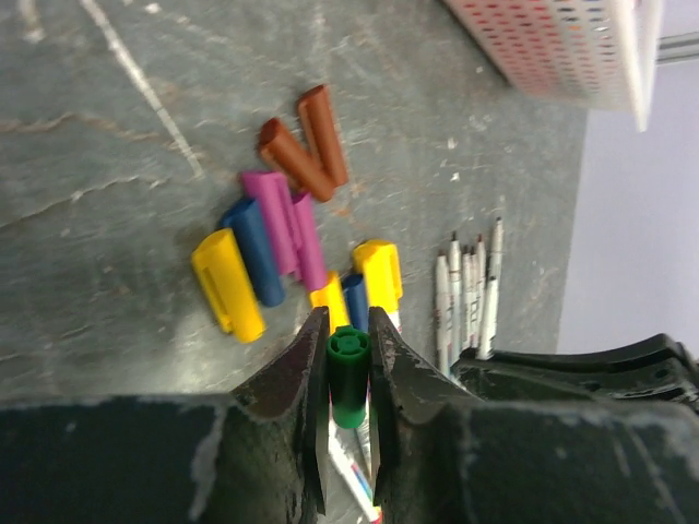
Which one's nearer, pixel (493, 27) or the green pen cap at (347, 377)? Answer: the green pen cap at (347, 377)
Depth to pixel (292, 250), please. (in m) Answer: 0.167 metres
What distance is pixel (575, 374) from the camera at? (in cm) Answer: 24.4 centimetres
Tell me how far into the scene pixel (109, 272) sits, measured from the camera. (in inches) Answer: 4.8 inches
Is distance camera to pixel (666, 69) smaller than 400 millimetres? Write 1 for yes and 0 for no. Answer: 0
